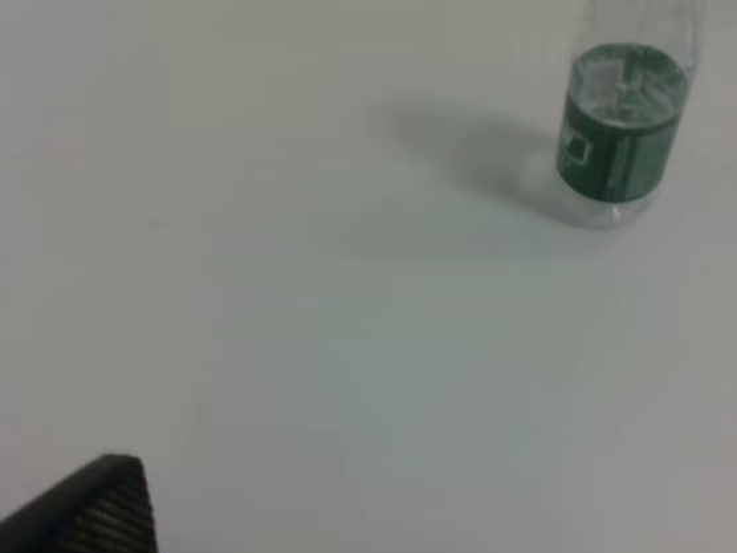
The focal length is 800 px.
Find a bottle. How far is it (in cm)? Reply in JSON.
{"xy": [634, 53], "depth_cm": 35.2}
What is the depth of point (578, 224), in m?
0.418
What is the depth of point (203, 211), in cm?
42.5
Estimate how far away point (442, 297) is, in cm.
39.2
